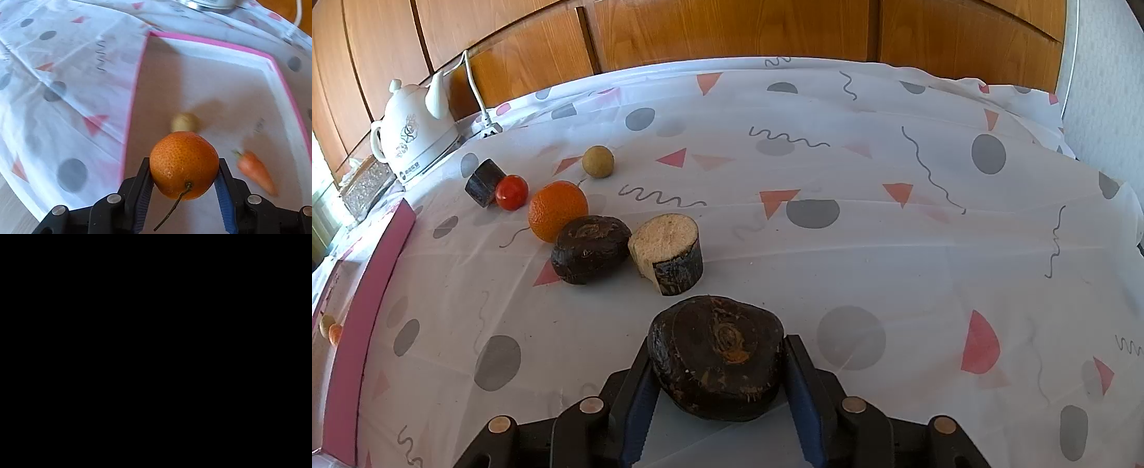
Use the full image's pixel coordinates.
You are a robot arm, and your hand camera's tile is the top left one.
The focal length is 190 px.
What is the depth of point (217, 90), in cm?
22.7
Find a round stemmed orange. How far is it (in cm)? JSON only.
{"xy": [184, 164], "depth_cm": 9.4}
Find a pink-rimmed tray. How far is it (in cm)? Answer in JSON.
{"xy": [277, 101], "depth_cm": 24.0}
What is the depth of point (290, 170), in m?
0.184
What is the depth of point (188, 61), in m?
0.246
